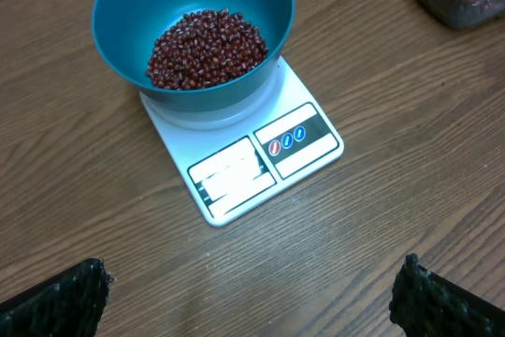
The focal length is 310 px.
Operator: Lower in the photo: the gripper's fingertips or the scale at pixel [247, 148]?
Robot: In the photo, the gripper's fingertips appear lower than the scale at pixel [247, 148].
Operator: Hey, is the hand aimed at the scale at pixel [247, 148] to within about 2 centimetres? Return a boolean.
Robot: False
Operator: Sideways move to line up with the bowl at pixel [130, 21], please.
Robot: 11.7 centimetres left to line up with the bowl.
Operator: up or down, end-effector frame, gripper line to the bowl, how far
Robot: Roughly 7.2 centimetres up.
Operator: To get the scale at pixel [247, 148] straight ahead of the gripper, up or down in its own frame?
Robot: Go down.
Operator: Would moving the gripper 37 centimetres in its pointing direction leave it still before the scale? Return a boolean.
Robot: False
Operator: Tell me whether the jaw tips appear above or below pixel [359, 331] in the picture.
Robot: The jaw tips appear above pixel [359, 331] in the picture.
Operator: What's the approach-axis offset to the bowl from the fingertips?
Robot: 24.5 centimetres ahead.
